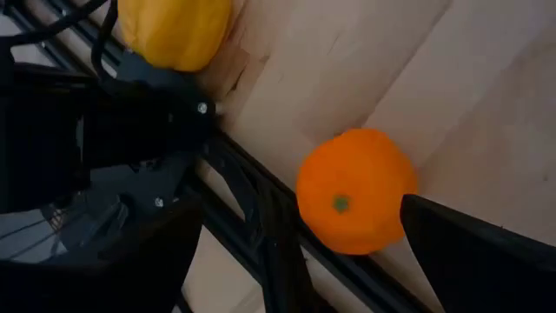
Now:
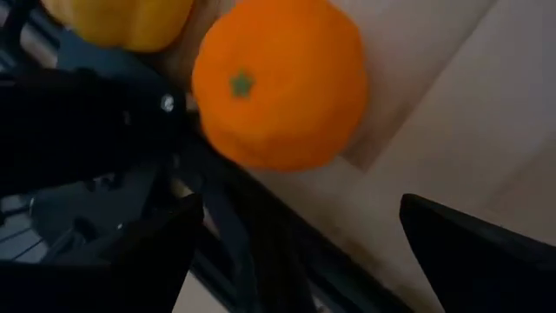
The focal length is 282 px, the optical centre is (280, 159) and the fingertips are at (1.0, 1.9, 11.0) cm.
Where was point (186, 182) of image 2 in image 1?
[211, 166]
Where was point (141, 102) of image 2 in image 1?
[181, 106]
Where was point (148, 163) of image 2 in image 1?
[183, 151]
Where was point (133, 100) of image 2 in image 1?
[175, 105]
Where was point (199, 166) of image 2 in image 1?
[221, 155]
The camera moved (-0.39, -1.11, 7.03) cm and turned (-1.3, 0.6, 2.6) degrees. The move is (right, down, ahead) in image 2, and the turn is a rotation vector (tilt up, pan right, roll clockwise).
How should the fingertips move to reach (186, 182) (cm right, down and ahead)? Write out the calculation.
Same point in image 1: (211, 166)
Lens distortion: small
Corrected for the turn = (211, 166) rotated by (1.3, -0.6, -2.6) degrees = (208, 163)
Parallax in x = 208 - 186 = 22 px
Pixels from centre = 208 - 280 = -72 px
Depth = (focal length * move right - pixels from centre * move ahead) / parallax = (282 * (-0.39) - (-72) * 7.03) / 22 = (-109.98 - (-506.16)) / 22 = 396.18 / 22 = 18.0 cm
Right of the camera = (x - centre x) * depth / focal length = (186 - 280) * 18.0 / 282 = -6.0 cm
Down from the camera = (y - centre y) * depth / focal length = (182 - 159) * 18.0 / 282 = 1.5 cm
From the fingertips = (right, down, depth) - fingertips = (-6.0, 1.5, 18.0) - (1.0, 1.9, 11.0) = (-7.0, -0.4, 7.0) cm
Between the fingers? no
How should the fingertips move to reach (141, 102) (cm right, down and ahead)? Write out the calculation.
Same point in image 1: (181, 106)
Lens distortion: small
Corrected for the turn = (181, 106) rotated by (1.3, -0.6, -2.6) degrees = (175, 104)
Parallax in x = 175 - 141 = 34 px
Pixels from centre = 175 - 280 = -105 px
Depth = (focal length * move right - pixels from centre * move ahead) / parallax = (282 * (-0.39) - (-105) * 7.03) / 34 = (-109.98 - (-738.15)) / 34 = 628.17 / 34 = 18.5 cm
Right of the camera = (x - centre x) * depth / focal length = (141 - 280) * 18.5 / 282 = -9.1 cm
Down from the camera = (y - centre y) * depth / focal length = (102 - 159) * 18.5 / 282 = -3.7 cm
From the fingertips = (right, down, depth) - fingertips = (-9.1, -3.7, 18.5) - (1.0, 1.9, 11.0) = (-10.1, -5.6, 7.5) cm
Between the fingers? no
